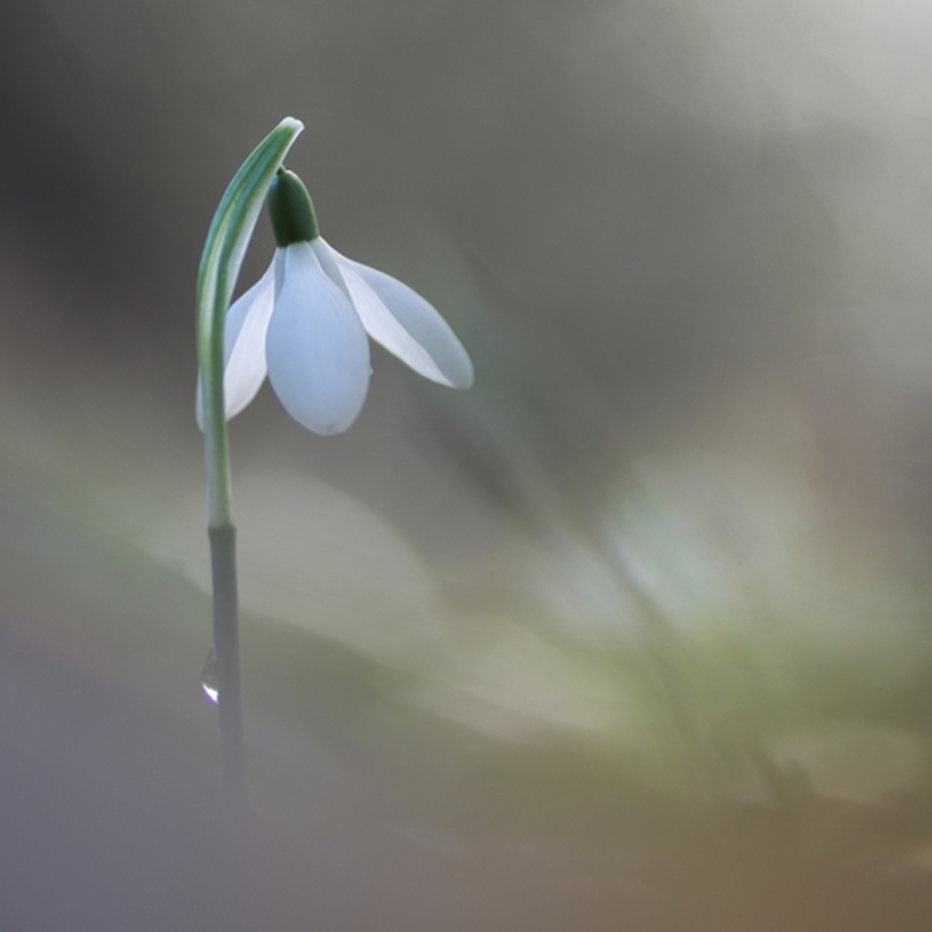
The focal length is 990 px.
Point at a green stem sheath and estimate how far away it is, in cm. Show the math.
Position in the image: (214, 419)
Opposite edges: (231, 781), (285, 117)
Apparent size = √((285 - 231)² + (781 - 117)²) = 666 px
Actual size ≈ 6.7 cm
Depth = focal length × actual size / apparent size = 990 × 6.7 / 666 = 10.0 cm
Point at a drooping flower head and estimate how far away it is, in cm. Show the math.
Position in the image: (326, 326)
Opposite edges: (249, 289), (468, 384)
Apparent size = √((468 - 249)² + (384 - 289)²) = 239 px
Actual size ≈ 2.6 cm
Depth = focal length × actual size / apparent size = 990 × 2.6 / 239 = 10.8 cm
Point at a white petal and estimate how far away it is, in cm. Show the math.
Position in the image: (315, 346)
Opposite edges: (296, 243), (331, 432)
Apparent size = √((331 - 296)² + (432 - 243)²) = 192 px
Actual size ≈ 2.0 cm
Depth = focal length × actual size / apparent size = 990 × 2.0 / 192 = 10.3 cm
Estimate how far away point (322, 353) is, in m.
0.101
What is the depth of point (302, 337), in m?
0.102
